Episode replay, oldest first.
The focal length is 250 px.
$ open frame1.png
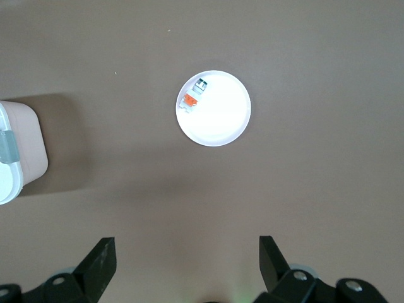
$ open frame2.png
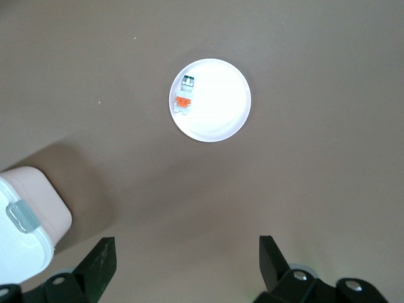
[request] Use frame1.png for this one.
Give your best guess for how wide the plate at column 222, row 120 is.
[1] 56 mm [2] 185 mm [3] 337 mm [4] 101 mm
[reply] 2
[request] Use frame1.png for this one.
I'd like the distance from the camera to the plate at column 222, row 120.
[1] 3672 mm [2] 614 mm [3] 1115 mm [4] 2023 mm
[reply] 2
